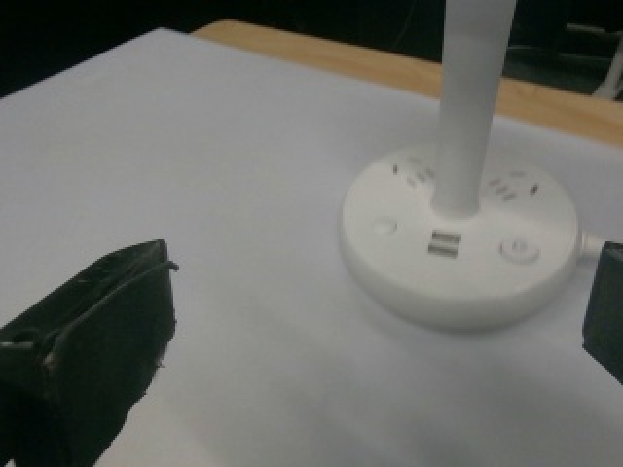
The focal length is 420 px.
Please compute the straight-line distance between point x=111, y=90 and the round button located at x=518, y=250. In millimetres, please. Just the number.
413
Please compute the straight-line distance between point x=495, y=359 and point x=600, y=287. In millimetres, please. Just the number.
116
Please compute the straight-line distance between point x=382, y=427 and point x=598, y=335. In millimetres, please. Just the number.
111
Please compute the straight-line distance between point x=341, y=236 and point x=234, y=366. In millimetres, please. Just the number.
81
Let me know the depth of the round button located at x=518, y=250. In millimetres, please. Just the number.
184
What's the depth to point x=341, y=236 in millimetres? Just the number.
214
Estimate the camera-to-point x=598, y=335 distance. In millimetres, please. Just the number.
80
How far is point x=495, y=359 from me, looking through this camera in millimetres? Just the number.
183
